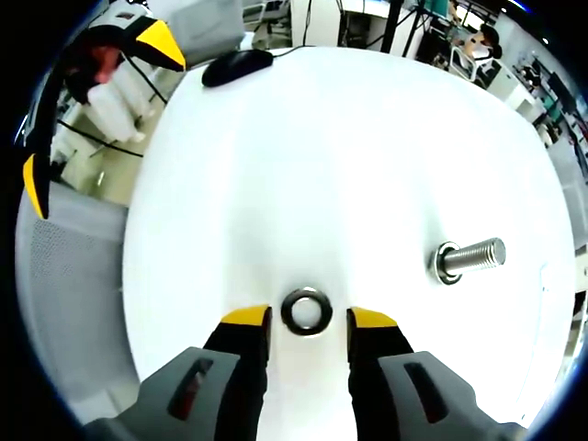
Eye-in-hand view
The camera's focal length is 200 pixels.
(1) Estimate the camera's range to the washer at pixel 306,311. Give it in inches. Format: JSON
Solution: {"estimate_in": 4.8}
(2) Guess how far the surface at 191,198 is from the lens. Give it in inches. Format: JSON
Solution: {"estimate_in": 5.9}
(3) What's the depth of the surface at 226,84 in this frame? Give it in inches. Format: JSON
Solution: {"estimate_in": 7.8}
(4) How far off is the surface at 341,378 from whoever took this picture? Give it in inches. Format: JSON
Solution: {"estimate_in": 4.2}
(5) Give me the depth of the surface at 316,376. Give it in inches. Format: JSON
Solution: {"estimate_in": 4.3}
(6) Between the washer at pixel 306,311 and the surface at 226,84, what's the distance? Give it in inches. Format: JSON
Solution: {"estimate_in": 11.0}
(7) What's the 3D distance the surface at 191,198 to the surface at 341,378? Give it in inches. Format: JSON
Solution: {"estimate_in": 7.4}
